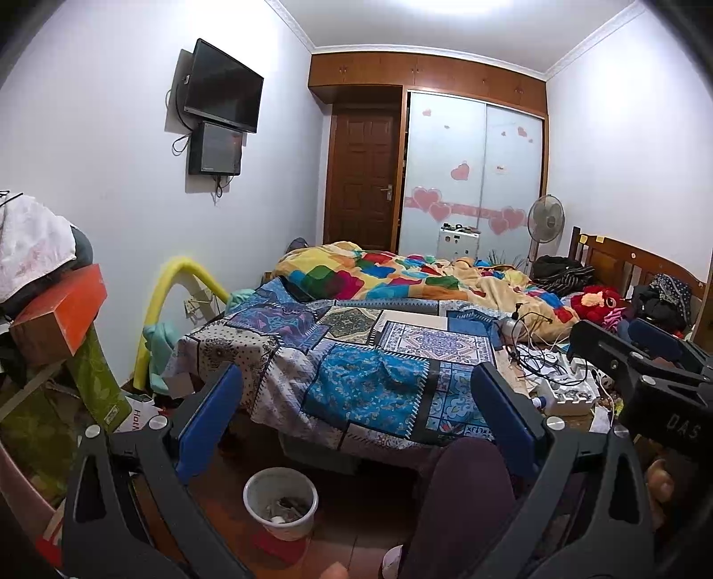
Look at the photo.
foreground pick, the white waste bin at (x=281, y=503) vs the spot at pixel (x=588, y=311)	the white waste bin at (x=281, y=503)
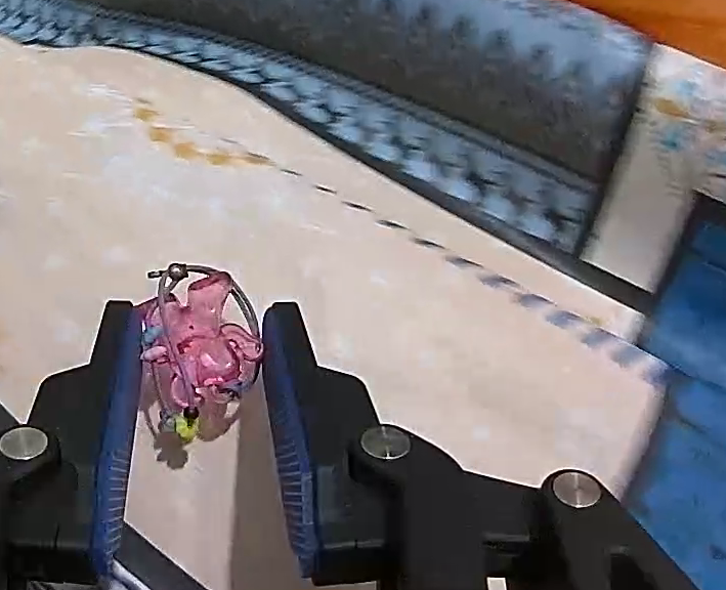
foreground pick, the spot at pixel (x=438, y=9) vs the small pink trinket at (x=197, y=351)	the small pink trinket at (x=197, y=351)
